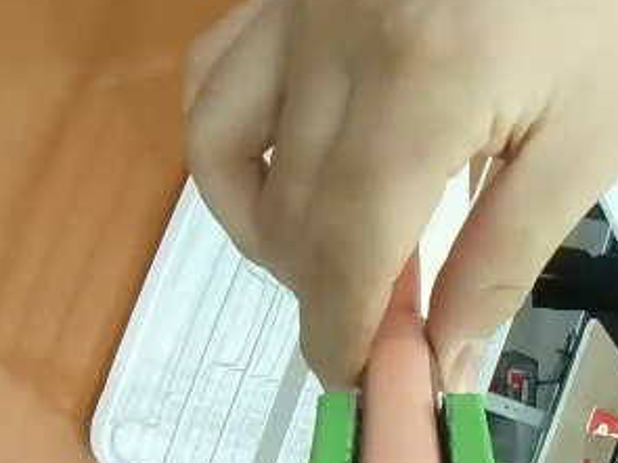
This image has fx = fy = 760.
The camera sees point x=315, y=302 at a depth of 18.4 cm.
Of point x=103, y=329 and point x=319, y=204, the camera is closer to point x=319, y=204.
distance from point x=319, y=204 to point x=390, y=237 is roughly 2.0 cm
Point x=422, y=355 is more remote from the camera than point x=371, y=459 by 3.2 cm.
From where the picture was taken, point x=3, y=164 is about 38.6 cm away.
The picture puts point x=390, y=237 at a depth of 17.5 cm.
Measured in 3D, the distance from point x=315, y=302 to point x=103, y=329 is 32.1 cm.
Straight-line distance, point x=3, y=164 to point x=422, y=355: 29.5 cm.
